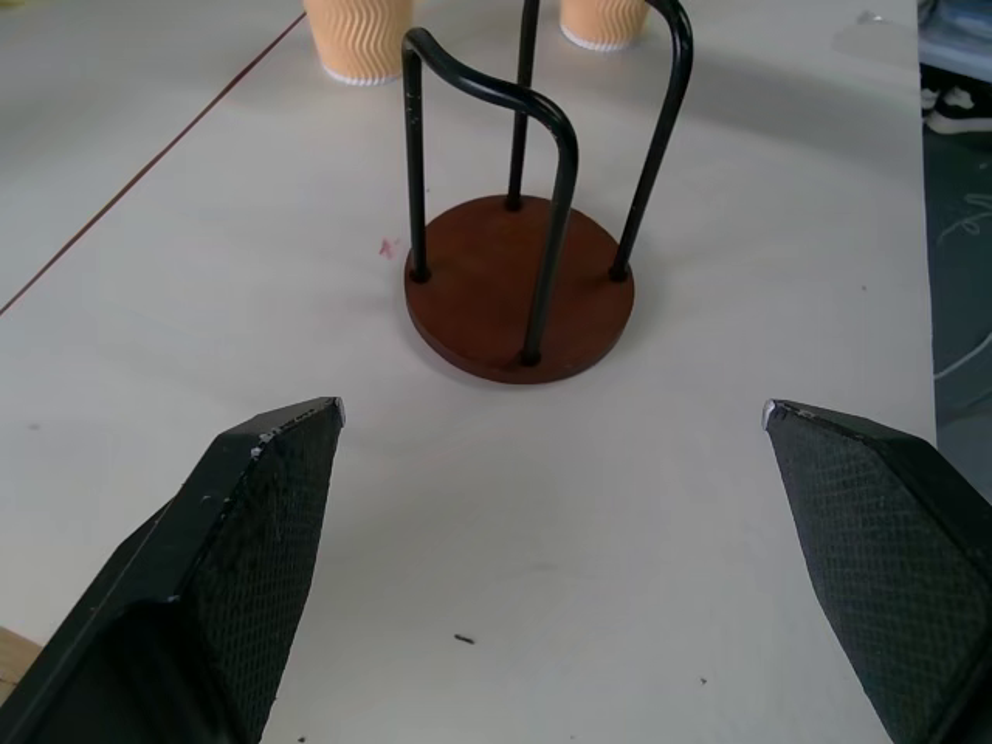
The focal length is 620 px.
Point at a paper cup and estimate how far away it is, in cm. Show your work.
Pixel: (594, 24)
Edge pixels: (561, 25), (642, 25)
Span in the image = 642 - 561 = 81 px
Real span: about 4.9 cm
Depth = focal length * real span / span in the image = 620 * 4.9 / 81 = 37.5 cm
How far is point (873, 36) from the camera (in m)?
0.420
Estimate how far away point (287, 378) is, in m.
0.248
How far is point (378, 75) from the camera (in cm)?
34.3
